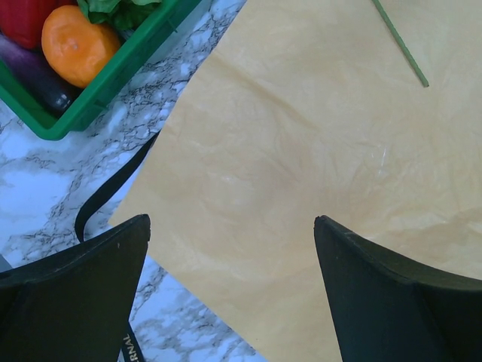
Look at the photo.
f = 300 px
What's the distance between the black strap at pixel 131,350 and the orange fruit at pixel 79,47 (inches)? Leave out the unit.
Answer:
14.7
Between the black strap and the orange fruit, which is further from where the shot was taken?
Answer:
black strap
What's the orange fruit's width (inches)? Leave out the unit.
Answer:
2.9
